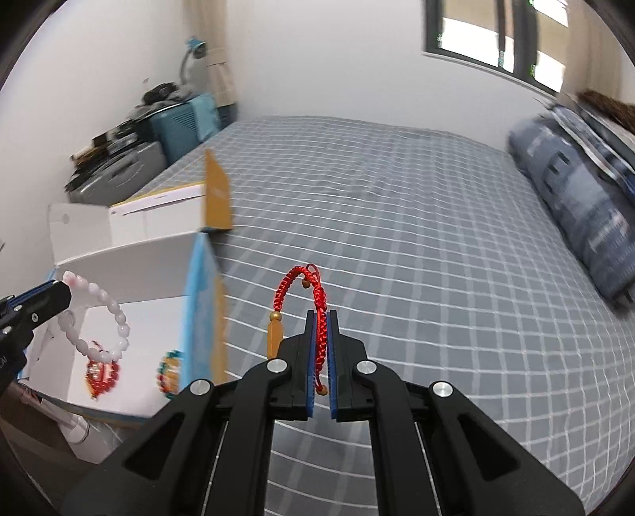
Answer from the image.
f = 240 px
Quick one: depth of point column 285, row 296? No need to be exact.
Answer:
approximately 36 cm
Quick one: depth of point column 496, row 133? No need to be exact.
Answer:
approximately 82 cm
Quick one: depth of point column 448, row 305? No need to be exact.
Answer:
approximately 35 cm
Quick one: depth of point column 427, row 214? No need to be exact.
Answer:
approximately 56 cm
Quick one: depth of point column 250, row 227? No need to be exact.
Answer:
approximately 50 cm
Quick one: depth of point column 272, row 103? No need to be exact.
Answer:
approximately 107 cm
